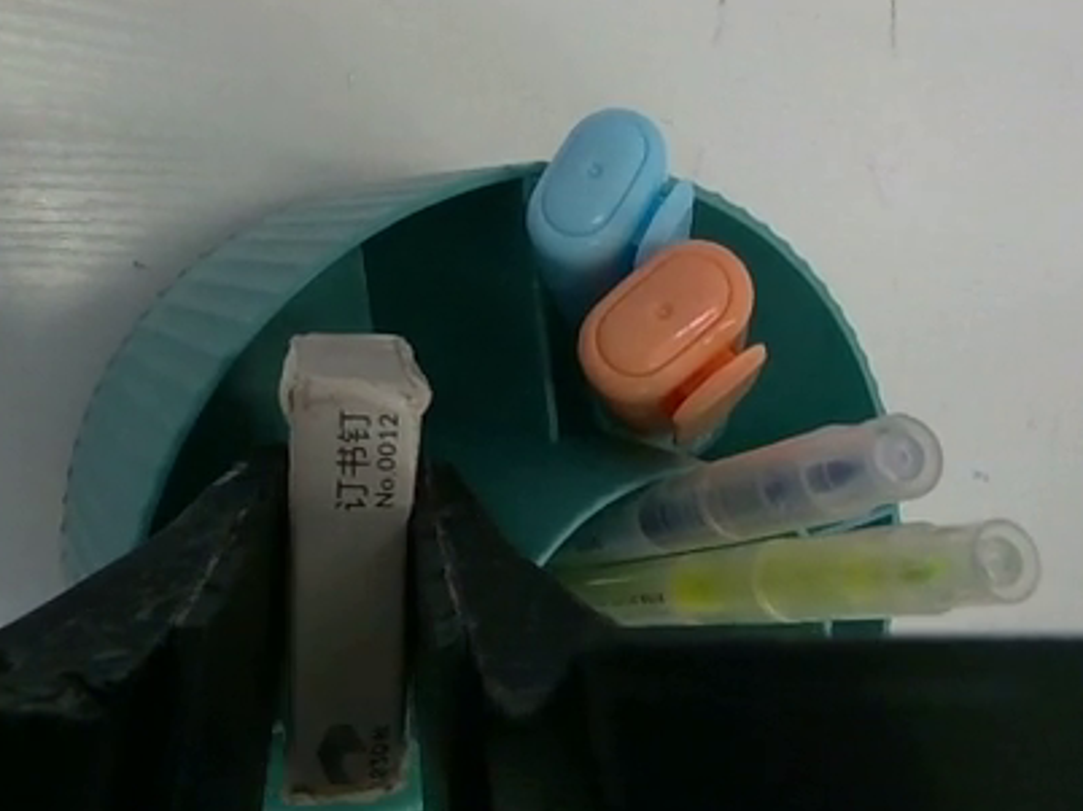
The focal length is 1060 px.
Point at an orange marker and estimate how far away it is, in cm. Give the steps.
Position in the image: (669, 365)
Opposite edges: (612, 410), (748, 275)
Size in the image = √((748 − 612)² + (410 − 275)²) = 192 px
Real size ≈ 2.4 cm
Distance from the camera = focal length × real size / size in the image = 1060 × 2.4 / 192 = 13.2 cm
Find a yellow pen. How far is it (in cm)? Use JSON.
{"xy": [909, 569], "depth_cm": 14.2}
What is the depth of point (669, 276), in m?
0.135
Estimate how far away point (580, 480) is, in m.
0.153
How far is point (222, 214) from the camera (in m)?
0.238
